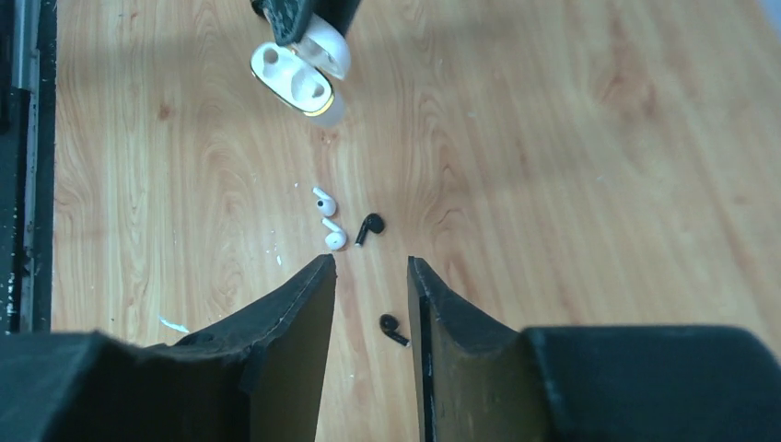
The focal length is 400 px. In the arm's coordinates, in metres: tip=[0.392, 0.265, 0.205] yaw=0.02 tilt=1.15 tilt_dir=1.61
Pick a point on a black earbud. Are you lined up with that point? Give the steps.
Black earbud: pixel (389, 322)
Going straight down, the gripper lands at: (389, 301)
Gap right in the image ≈ 0.000 m
Gap up in the image ≈ -0.017 m
Image right, in the arm's axes = (cos(yaw), sin(yaw)) = (cos(0.02), sin(0.02)) = (1.000, 0.020)
Image up, in the arm's axes = (-sin(yaw), cos(yaw)) = (-0.020, 1.000)
Move = gap right × image right + gap up × image up = 0.000 × (1.000, 0.020) + (-0.017) × (-0.020, 1.000) = (0.000, -0.017) m
New position = tip + move = (0.392, 0.265) + (0.000, -0.017) = (0.392, 0.248) m
Length of the move = √(0.000² + (-0.017)²) = 0.017 m
Lined up (within 0.02 m)? 0.017 < 0.02, so yes
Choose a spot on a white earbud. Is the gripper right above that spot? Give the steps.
White earbud: pixel (326, 204)
Going straight down, the gripper lands at: (389, 301)
Gap right in the image ≈ -0.054 m
Gap up in the image ≈ 0.083 m
Image right, in the arm's axes = (cos(yaw), sin(yaw)) = (cos(0.02), sin(0.02)) = (1.000, 0.020)
Image up, in the arm's axes = (-sin(yaw), cos(yaw)) = (-0.020, 1.000)
Move = gap right × image right + gap up × image up = -0.054 × (1.000, 0.020) + 0.083 × (-0.020, 1.000) = (-0.056, 0.082) m
New position = tip + move = (0.392, 0.265) + (-0.056, 0.082) = (0.336, 0.347) m
Length of the move = √((-0.056)² + 0.082²) = 0.099 m
Lined up (within 0.02 m)? 0.099 ≥ 0.02, so no
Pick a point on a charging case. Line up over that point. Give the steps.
Charging case: pixel (288, 68)
Going straight down, the gripper lands at: (389, 301)
Gap right in the image ≈ -0.042 m
Gap up in the image ≈ 0.100 m
Image right, in the arm's axes = (cos(yaw), sin(yaw)) = (cos(0.02), sin(0.02)) = (1.000, 0.020)
Image up, in the arm's axes = (-sin(yaw), cos(yaw)) = (-0.020, 1.000)
Move = gap right × image right + gap up × image up = -0.042 × (1.000, 0.020) + 0.100 × (-0.020, 1.000) = (-0.044, 0.099) m
New position = tip + move = (0.392, 0.265) + (-0.044, 0.099) = (0.348, 0.364) m
Length of the move = √((-0.044)² + 0.099²) = 0.108 m
Lined up before the move (within 0.02 m)? 0.108 ≥ 0.02, so no
